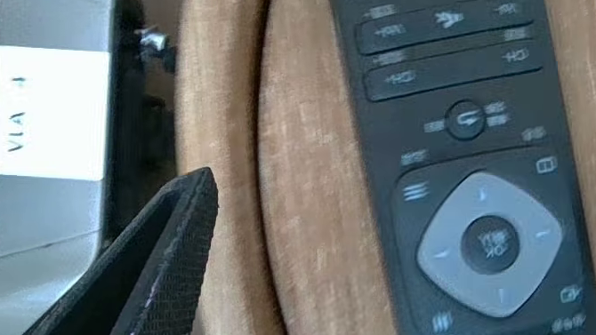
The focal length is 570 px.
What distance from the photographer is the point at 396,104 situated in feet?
0.48

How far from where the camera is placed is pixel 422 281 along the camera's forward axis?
0.462 ft

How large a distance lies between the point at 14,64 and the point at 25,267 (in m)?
0.17

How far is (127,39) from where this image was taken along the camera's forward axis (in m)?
0.53

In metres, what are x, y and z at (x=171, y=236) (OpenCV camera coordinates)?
(-0.021, 0.012, 0.099)

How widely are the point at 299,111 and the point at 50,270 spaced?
0.41 metres

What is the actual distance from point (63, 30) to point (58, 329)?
1.522 ft

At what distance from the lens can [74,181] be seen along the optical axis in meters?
0.50

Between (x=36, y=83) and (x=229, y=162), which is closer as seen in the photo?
(x=229, y=162)

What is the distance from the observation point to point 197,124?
6.56 inches

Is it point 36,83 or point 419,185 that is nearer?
point 419,185

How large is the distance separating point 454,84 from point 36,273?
45.4 centimetres

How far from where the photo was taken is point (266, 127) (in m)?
0.17

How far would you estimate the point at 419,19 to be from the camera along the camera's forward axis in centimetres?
15.0

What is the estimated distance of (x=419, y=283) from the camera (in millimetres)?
141

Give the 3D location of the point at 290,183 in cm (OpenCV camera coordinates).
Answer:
(-0.2, 0.5, 16.7)

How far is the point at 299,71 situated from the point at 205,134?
0.03m

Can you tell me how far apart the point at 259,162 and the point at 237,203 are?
13mm

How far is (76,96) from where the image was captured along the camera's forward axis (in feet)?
1.63

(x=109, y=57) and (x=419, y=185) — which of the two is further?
(x=109, y=57)

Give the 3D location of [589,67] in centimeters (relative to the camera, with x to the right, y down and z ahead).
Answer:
(8.7, -3.0, 16.3)
